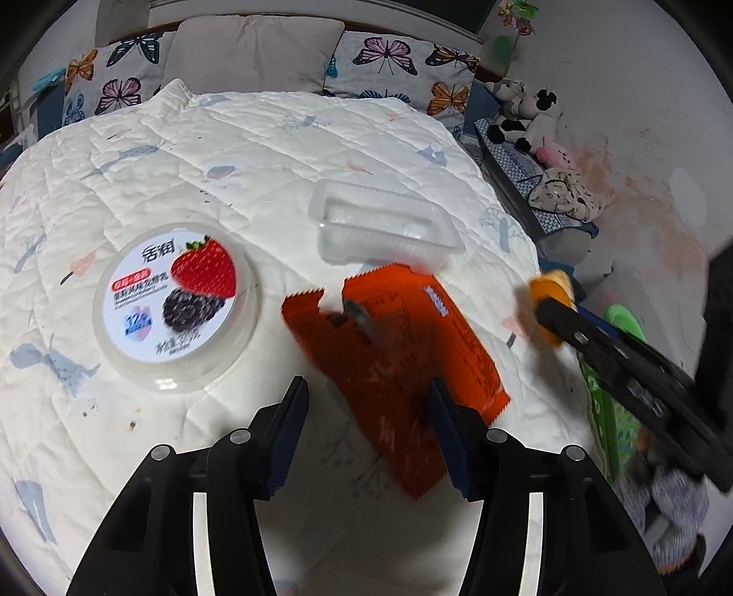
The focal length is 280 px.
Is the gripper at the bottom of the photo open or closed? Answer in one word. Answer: Open
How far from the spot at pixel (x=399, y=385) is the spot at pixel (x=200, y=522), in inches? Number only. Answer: 4
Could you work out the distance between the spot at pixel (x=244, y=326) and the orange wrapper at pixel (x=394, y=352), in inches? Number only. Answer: 3
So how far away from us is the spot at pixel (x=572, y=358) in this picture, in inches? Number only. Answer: 7
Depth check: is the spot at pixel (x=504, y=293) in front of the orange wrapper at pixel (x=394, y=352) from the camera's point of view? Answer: No
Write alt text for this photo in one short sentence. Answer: A black gripper reaches over a bed with a torn wrapper, a clear plastic tray and a round yogurt-style container on it.
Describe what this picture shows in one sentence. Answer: A gripper is held above a white quilted bed cover where a torn red-orange wrapper, an empty clear tray and a round container with berries on its lid are lying, with butterfly-patterned fabric and a plain cushion behind.
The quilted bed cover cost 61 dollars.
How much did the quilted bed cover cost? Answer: The quilted bed cover cost 61 dollars.
